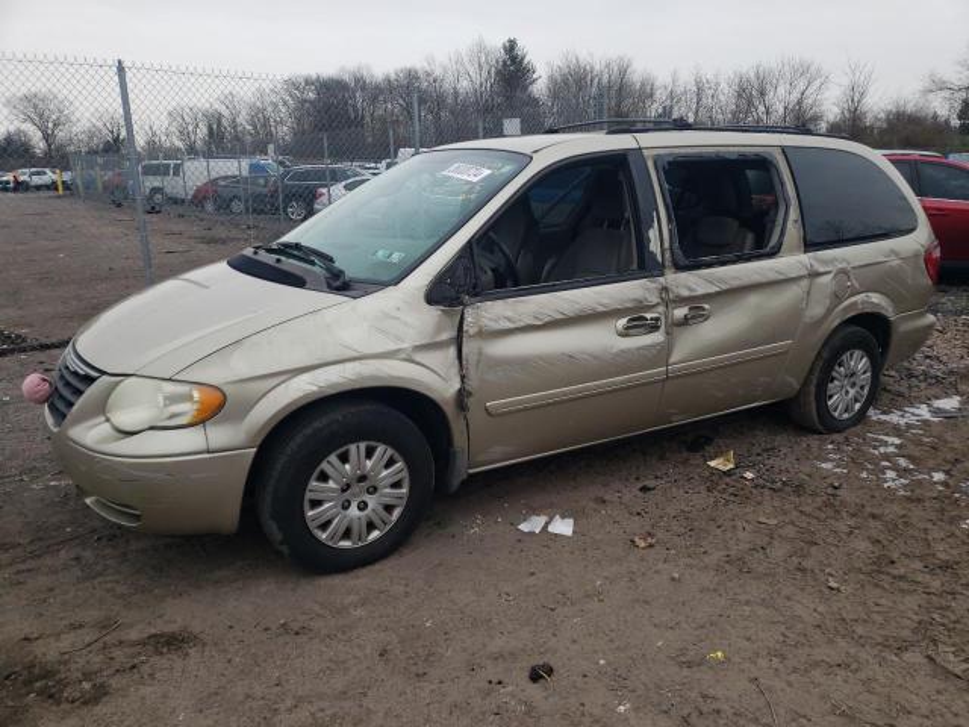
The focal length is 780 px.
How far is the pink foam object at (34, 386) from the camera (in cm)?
339.5
